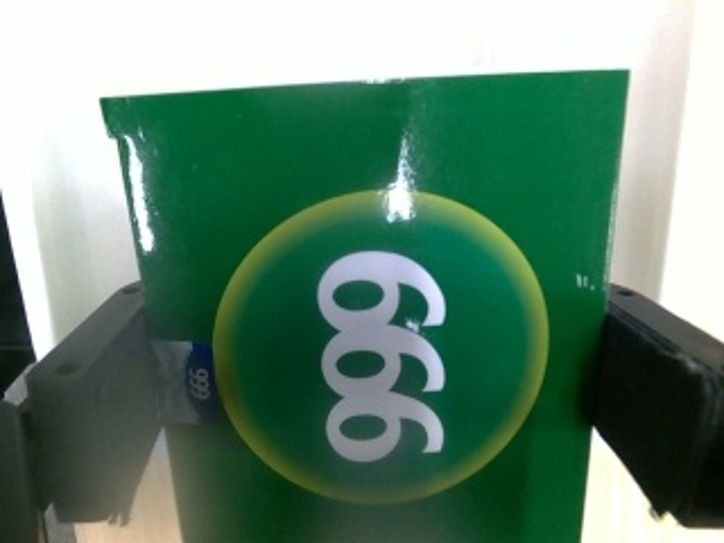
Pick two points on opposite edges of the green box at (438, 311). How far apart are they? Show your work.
True size ~ 7.2 cm
Endpoints: (149, 323), (604, 305)
Size in pixels = sqrt((604 - 149)**2 + (323 - 305)**2) = 455 px
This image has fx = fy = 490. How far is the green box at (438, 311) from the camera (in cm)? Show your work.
Depth = focal length * true size / size in pixels = 490 * 7.2 / 455 = 7.8 cm
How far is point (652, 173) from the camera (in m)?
0.241
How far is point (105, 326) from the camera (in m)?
0.076
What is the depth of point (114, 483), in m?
0.071
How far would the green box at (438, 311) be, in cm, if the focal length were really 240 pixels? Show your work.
Depth = focal length * true size / size in pixels = 240 * 7.2 / 455 = 3.8 cm
